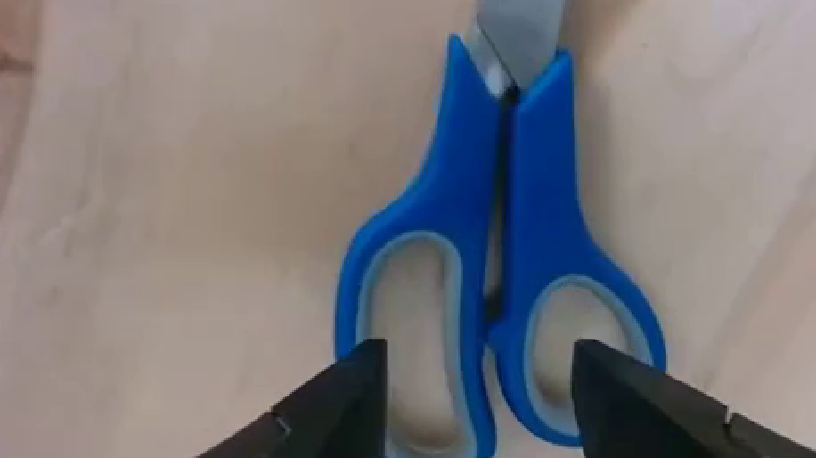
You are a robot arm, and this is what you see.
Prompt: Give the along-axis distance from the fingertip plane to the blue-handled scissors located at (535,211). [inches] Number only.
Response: 0.6

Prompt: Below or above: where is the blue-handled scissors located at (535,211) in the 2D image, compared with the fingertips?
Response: above

